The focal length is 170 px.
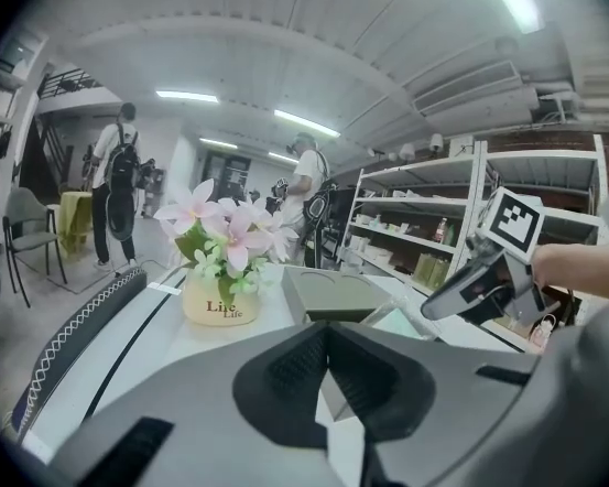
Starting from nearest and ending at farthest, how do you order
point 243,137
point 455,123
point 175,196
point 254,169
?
point 175,196 < point 455,123 < point 243,137 < point 254,169

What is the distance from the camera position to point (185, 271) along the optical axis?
0.339 m

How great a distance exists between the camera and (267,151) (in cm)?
445.2

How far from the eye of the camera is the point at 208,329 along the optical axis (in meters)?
0.206

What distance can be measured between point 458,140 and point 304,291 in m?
1.993

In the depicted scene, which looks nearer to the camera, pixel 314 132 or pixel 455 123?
pixel 455 123

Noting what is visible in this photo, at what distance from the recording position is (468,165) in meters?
1.039

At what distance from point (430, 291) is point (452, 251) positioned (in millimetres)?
394

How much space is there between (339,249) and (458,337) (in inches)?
112.28

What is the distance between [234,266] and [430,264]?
65.52 inches

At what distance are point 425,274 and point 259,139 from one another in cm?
490.6

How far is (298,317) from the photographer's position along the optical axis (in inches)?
10.07

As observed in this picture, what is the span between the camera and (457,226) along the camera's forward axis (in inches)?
54.08

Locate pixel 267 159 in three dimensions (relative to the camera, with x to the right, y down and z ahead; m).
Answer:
(-1.176, -2.565, 4.748)

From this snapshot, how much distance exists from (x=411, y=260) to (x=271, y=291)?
213.1cm

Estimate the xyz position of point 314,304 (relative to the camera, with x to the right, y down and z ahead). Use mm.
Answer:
(15, 97, 255)

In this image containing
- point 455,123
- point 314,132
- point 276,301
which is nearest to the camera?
point 276,301

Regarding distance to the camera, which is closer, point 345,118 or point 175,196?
point 175,196

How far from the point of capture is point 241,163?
4.637 m

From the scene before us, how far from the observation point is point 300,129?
329.6cm

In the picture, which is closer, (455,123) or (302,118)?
(455,123)

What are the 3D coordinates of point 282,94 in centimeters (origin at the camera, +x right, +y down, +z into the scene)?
(-41.8, -245.6, 220.3)

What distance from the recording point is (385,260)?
6.486 ft
